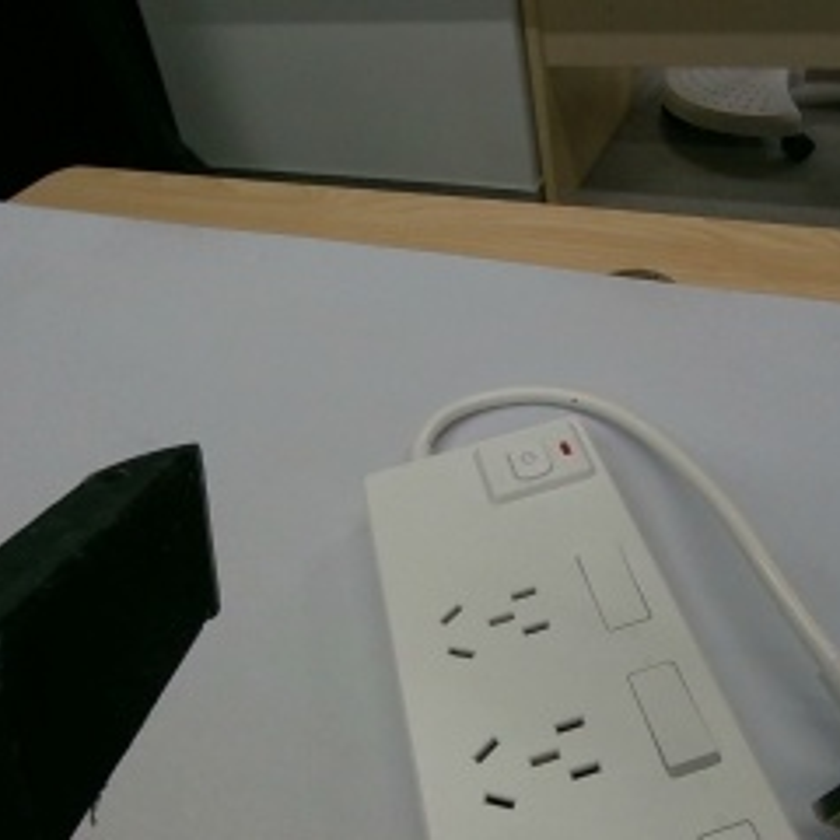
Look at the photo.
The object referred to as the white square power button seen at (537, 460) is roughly 4 cm long.
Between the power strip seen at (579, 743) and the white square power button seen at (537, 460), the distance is 10 cm.
